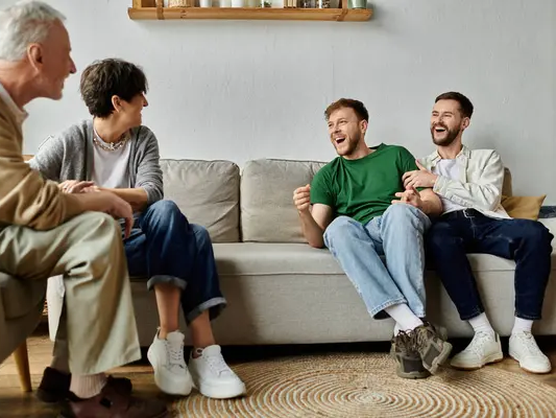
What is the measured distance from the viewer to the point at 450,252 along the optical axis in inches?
84.6

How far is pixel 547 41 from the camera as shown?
3.13 m

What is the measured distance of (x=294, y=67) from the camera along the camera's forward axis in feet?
9.97

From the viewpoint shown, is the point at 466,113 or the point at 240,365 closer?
the point at 240,365

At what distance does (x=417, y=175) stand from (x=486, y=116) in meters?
0.91

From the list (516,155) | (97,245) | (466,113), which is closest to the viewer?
(97,245)

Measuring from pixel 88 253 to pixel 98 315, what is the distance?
143 mm

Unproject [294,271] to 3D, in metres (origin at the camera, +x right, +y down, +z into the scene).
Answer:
(0.06, 0.21, 2.18)

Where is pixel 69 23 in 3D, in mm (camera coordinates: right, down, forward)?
(-973, -864, 2958)

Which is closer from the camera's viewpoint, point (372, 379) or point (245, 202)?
point (372, 379)

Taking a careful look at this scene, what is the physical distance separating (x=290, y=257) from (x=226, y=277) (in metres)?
0.23

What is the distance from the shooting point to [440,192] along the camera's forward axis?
241 cm

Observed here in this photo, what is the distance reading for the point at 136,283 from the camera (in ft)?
6.90

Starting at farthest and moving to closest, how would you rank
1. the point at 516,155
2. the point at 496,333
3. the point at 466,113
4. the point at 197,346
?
the point at 516,155 > the point at 466,113 > the point at 496,333 > the point at 197,346

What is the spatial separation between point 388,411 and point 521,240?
2.77ft

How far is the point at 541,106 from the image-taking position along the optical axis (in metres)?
3.15

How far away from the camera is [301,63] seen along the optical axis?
3.04 m

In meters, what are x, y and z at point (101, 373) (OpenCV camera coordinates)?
(-0.44, 0.41, 1.59)

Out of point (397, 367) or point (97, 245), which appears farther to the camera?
point (397, 367)

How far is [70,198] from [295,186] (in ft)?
4.57

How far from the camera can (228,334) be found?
2173 mm

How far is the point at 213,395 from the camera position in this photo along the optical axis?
1.80 m

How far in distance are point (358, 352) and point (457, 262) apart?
49 cm
